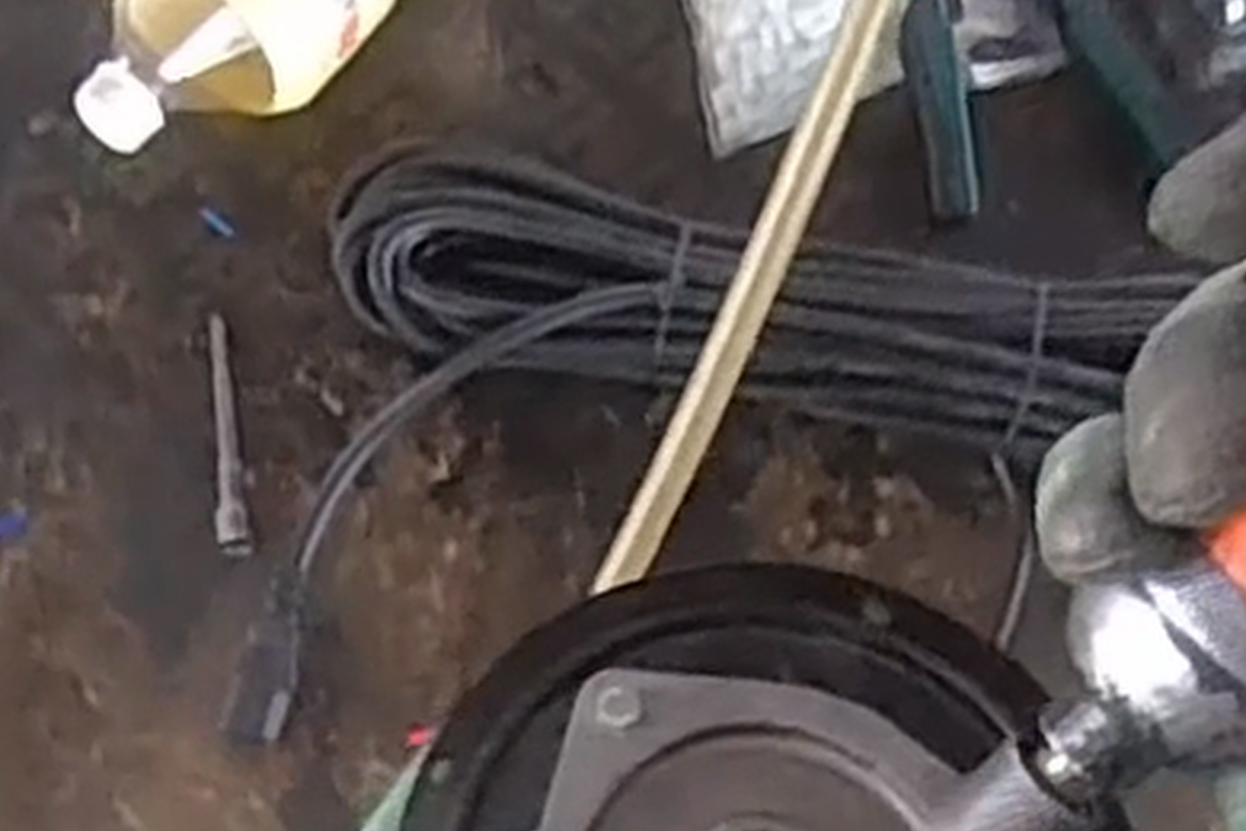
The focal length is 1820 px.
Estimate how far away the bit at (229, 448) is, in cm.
67.7
